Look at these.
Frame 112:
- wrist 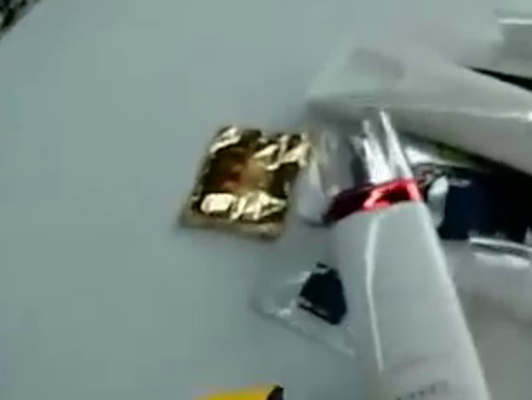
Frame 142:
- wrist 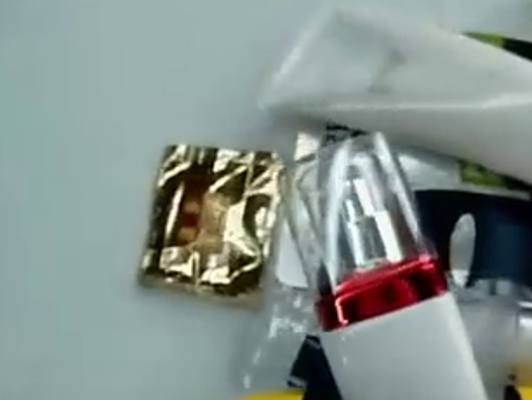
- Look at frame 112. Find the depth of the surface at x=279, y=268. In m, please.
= 0.172
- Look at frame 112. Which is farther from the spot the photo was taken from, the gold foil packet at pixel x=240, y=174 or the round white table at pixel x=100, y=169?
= round white table
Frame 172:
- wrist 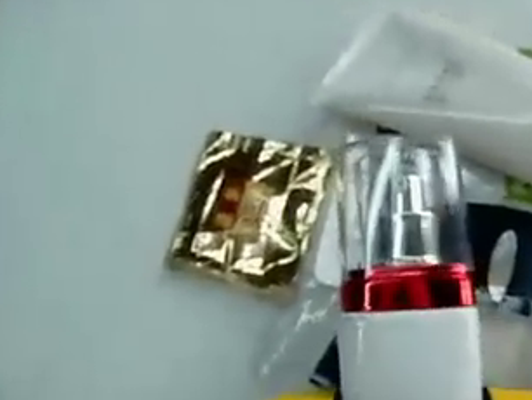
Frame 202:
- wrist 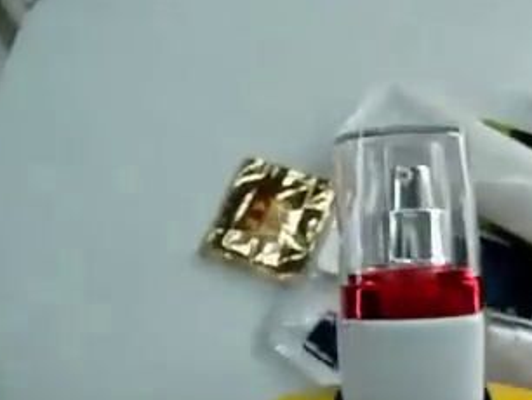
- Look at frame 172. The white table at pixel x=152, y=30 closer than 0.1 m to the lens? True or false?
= False
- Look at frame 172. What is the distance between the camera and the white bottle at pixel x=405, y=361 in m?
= 0.078
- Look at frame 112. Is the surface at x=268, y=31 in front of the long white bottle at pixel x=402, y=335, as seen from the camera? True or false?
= False
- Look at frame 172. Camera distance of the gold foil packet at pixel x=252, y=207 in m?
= 0.149
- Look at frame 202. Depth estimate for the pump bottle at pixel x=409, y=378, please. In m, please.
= 0.075
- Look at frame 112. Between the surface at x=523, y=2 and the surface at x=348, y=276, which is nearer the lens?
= surface at x=348, y=276
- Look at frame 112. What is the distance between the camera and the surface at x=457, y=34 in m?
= 0.215
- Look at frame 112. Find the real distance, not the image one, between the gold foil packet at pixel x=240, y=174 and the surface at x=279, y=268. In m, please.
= 0.059
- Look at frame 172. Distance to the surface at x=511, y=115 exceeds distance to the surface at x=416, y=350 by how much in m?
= 0.023
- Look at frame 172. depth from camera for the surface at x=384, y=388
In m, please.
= 0.078
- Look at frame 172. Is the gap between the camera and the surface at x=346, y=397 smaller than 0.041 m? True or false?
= False
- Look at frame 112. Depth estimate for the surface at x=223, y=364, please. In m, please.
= 0.161
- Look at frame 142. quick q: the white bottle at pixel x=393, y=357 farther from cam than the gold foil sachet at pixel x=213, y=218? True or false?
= False
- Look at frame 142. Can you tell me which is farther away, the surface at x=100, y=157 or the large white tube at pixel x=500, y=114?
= surface at x=100, y=157
